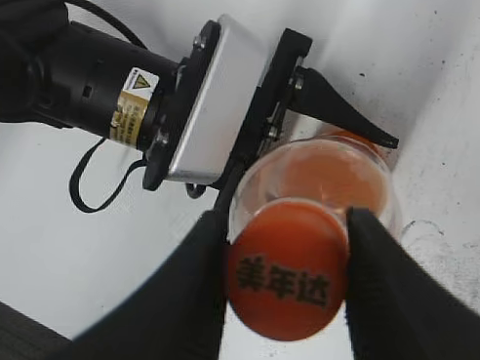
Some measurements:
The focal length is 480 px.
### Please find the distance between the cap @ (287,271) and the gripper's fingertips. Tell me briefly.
The gap between the jaw tips and the cap @ (287,271) is about 0.017 meters.

